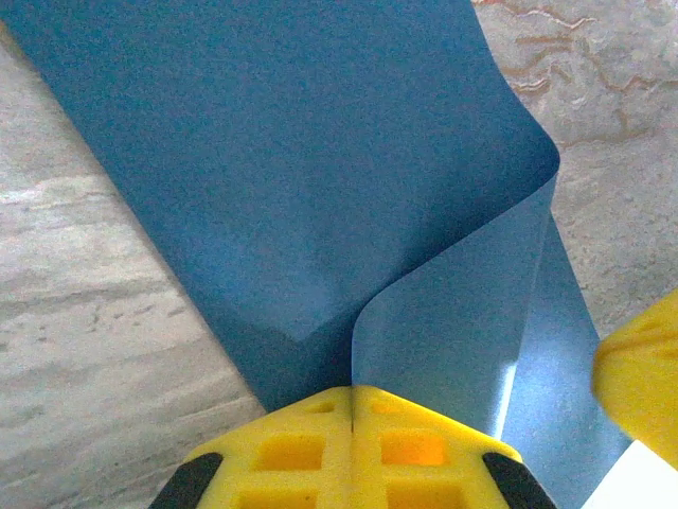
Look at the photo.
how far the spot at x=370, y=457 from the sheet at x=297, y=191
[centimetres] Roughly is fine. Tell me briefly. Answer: The spot at x=370, y=457 and the sheet at x=297, y=191 are 5cm apart.
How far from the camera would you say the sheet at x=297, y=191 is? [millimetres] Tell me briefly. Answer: Relative to the camera, the sheet at x=297, y=191 sits at a depth of 86mm.
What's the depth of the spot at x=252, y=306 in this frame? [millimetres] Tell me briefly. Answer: The spot at x=252, y=306 has a depth from the camera of 84mm.
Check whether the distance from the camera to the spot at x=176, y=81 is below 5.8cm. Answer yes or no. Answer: No
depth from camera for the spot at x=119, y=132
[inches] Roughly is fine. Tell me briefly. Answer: From the viewpoint of this photo, the spot at x=119, y=132 is 3in away.
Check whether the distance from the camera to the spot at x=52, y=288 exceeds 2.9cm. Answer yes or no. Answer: Yes
